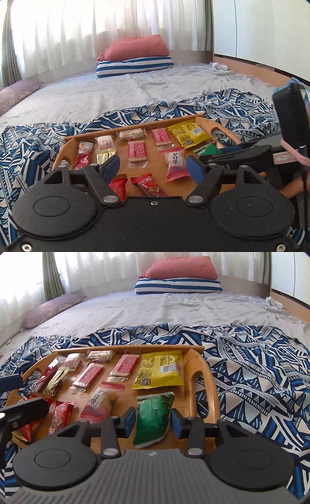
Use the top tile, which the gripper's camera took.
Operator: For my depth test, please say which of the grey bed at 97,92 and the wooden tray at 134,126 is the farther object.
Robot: grey bed
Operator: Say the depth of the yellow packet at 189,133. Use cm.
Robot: 32.3
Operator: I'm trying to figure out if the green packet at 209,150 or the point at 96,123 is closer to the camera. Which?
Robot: green packet at 209,150
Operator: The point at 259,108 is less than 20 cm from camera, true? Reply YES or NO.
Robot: NO.
